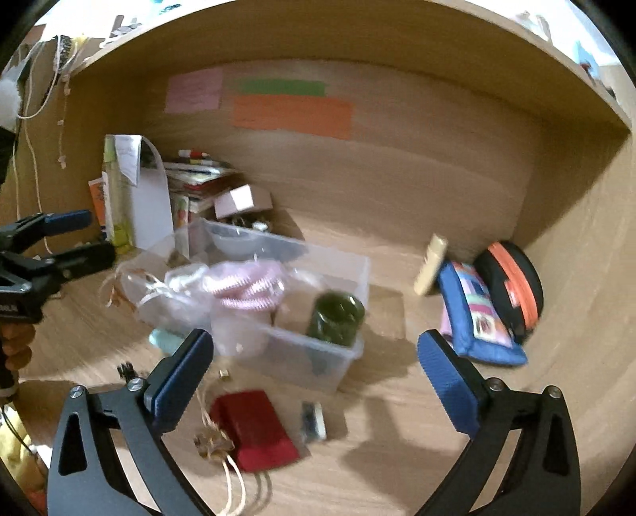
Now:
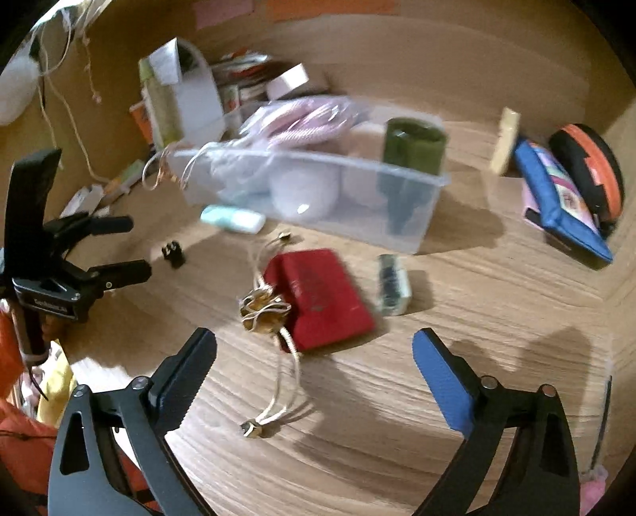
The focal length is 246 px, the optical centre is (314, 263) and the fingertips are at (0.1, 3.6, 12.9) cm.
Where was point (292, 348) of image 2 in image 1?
[237, 472]
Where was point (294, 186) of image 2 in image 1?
[234, 332]
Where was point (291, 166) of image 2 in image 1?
[231, 319]
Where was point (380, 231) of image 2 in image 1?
[304, 377]
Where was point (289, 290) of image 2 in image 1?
[232, 428]
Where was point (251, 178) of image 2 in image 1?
[196, 317]
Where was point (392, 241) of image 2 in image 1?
[314, 384]
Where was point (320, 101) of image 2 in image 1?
[260, 271]
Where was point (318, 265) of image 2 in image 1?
[253, 406]
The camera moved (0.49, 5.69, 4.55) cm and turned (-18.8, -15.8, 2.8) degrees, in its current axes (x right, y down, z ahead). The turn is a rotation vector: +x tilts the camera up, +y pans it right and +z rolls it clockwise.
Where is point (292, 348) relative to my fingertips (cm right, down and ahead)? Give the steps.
In image 1: (237, 472)
Lens distortion: too large to triangulate
Depth by eye ~ 13.1 cm
Right of the camera ~ -1.2 cm
Down from the camera ~ 4.7 cm
Offset = (right, down, depth) - fingertips = (-1.2, 4.7, 13.1) - (0.1, 3.6, 12.9) = (-1.3, 1.1, 0.2) cm
Between the fingers? maybe
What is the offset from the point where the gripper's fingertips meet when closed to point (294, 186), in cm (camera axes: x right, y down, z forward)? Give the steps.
In image 1: (234, 332)
Lens distortion: too large to triangulate
Depth by eye ~ 18.3 cm
Right of the camera ~ -1.5 cm
Down from the camera ~ -6.0 cm
Offset = (right, down, depth) - fingertips = (-1.5, -6.0, 18.3) - (0.1, 3.6, 12.9) = (-1.6, -9.6, 5.4) cm
Between the fingers? no
